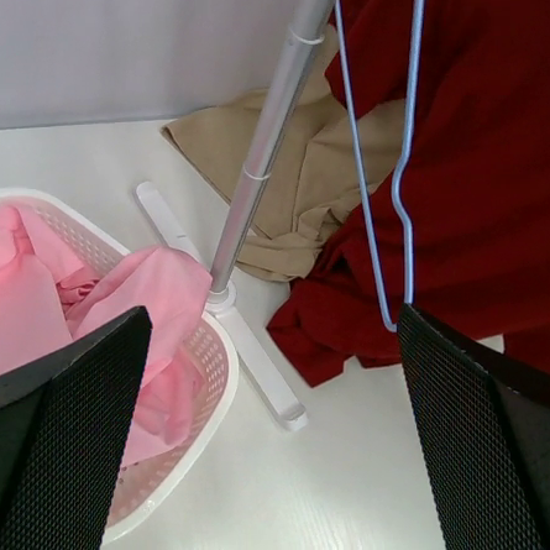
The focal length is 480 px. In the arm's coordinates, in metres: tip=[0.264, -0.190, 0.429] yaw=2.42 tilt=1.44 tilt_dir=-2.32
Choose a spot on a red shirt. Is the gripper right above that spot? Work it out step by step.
Red shirt: pixel (535, 182)
Going straight down, the gripper lands at: (192, 482)
Gap right in the image: about 0.260 m
Gap up in the image: about 0.207 m
Image right, in the arm's axes = (cos(yaw), sin(yaw)) = (cos(2.42), sin(2.42)) = (-0.751, 0.661)
Image up, in the arm's axes = (-sin(yaw), cos(yaw)) = (-0.661, -0.751)
Move = gap right * image right + gap up * image up = 0.260 * (-0.751, 0.661) + 0.207 * (-0.661, -0.751) = (-0.332, 0.016) m
Goal = tip + move = (0.264, -0.190) + (-0.332, 0.016) = (-0.068, -0.174) m
Distance to move = sqrt((-0.332)^2 + 0.016^2) = 0.332 m
Lined up (within 0.02 m)? 0.332 >= 0.02, so no
